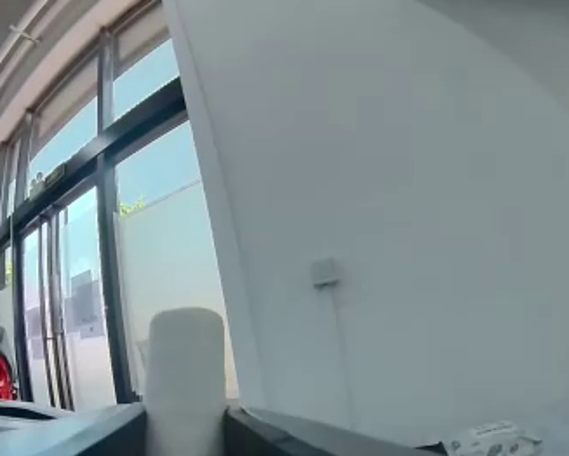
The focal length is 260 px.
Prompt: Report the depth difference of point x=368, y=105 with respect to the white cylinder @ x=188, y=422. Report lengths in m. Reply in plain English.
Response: About 0.97 metres further away.

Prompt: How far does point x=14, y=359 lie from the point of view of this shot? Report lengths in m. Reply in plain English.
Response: Looks like 1.46 metres.

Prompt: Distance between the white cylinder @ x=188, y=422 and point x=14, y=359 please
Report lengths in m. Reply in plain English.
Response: It comes to 3.16 metres.

